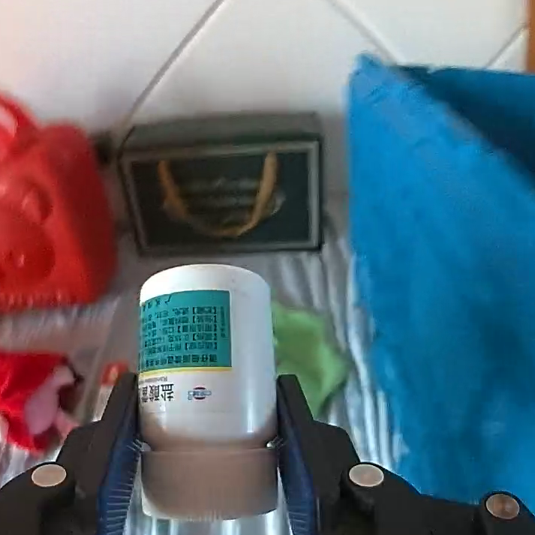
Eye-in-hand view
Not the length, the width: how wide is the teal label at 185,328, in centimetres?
2.1 centimetres.

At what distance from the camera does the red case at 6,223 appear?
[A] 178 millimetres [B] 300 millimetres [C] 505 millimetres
[C]

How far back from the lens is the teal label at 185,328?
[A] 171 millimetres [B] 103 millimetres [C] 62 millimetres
[B]

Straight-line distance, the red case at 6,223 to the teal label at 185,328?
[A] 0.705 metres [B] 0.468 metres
[B]

